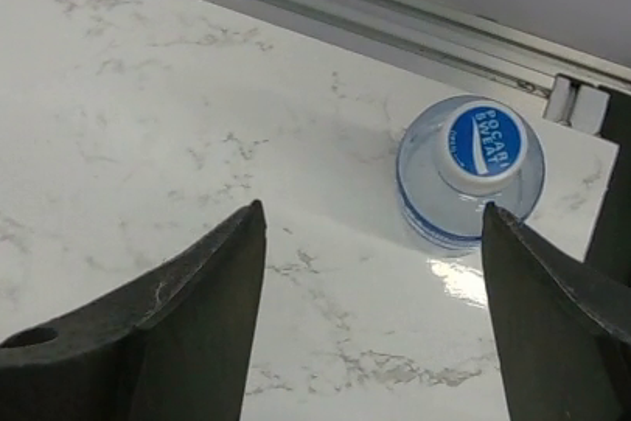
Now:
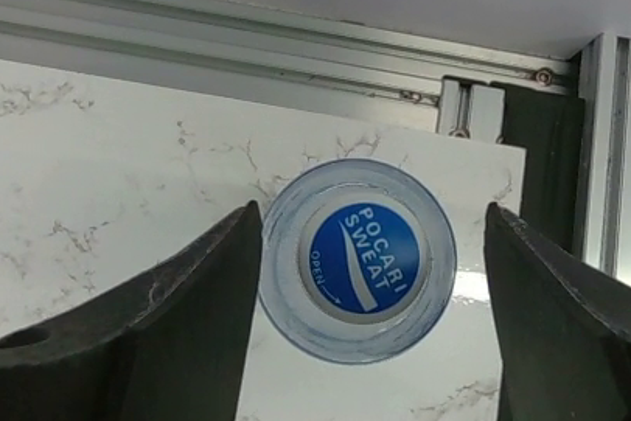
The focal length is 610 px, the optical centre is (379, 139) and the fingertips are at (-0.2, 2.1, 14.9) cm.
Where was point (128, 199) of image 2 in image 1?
[285, 125]
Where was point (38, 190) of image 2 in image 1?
[220, 106]
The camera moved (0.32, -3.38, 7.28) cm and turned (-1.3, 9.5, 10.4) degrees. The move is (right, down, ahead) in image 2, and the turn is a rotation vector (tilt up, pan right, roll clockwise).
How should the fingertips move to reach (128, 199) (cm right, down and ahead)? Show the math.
In image 1: (285, 125)
Lens distortion: small
Corrected for the turn = (285, 125) rotated by (1.3, -9.5, -10.4) degrees = (176, 138)
Parallax in y = 138 − 199 = -61 px
Pixels from centre = 138 − 139 = -1 px
Depth = (focal length × move down − pixels from centre × move ahead) / parallax = (610 × (-3.38) − (-1) × 7.28) / (-61) = (-2061.8 − (-7.28)) / (-61) = -2054.52 / (-61) = 33.7 cm
Right of the camera = (x − centre x) × depth / focal length = (128 − 379) × 33.7 / 610 = -13.9 cm
Down from the camera = (y − centre y) × depth / focal length = (199 − 139) × 33.7 / 610 = 3.3 cm
Offset = (right, down, depth) − fingertips = (-13.9, 3.3, 33.7) − (-0.2, 2.1, 14.9) = (-13.7, 1.2, 18.8) cm
Between the fingers? no
